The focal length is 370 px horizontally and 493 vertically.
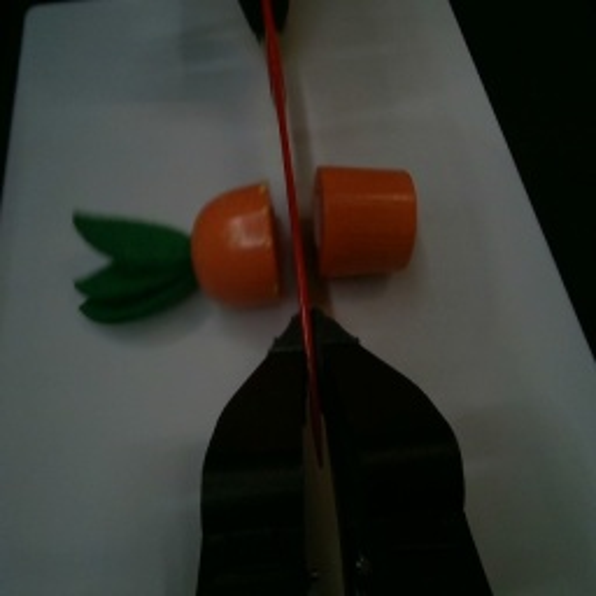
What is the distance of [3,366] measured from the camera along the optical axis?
0.483 ft

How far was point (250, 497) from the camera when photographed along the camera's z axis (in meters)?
0.070
